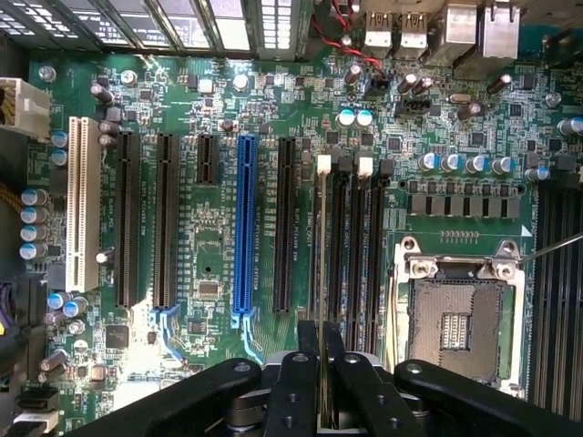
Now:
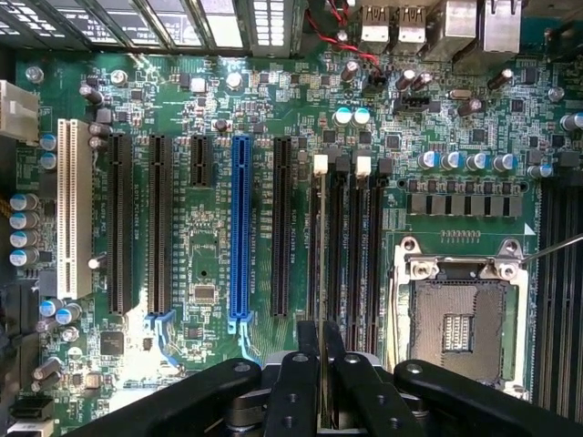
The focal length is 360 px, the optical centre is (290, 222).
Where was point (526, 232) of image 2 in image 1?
[524, 233]
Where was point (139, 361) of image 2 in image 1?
[143, 355]
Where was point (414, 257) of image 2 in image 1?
[414, 256]
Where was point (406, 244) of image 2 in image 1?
[406, 243]
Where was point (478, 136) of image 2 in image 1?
[477, 139]
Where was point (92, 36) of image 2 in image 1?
[103, 38]
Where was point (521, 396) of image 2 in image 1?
[517, 394]
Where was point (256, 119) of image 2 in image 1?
[261, 120]
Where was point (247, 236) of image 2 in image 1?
[251, 233]
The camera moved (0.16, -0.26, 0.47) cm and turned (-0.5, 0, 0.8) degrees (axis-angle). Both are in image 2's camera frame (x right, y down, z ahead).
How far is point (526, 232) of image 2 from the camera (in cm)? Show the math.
In image 1: (524, 233)
Lens distortion: small
Without the rotation = (524, 233) rotated by (0.5, 0, -0.8) degrees = (524, 227)
Shift in y = 227 - 232 = -5 px, too small to triangulate
Depth by eye ≈ 19.1 cm
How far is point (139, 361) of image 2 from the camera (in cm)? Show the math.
In image 1: (143, 355)
Lens distortion: small
Without the rotation = (143, 355) rotated by (0.5, 0, -0.8) degrees = (145, 353)
Shift in y = 353 - 361 = -8 px, too small to triangulate
Depth by eye ≈ 18.6 cm
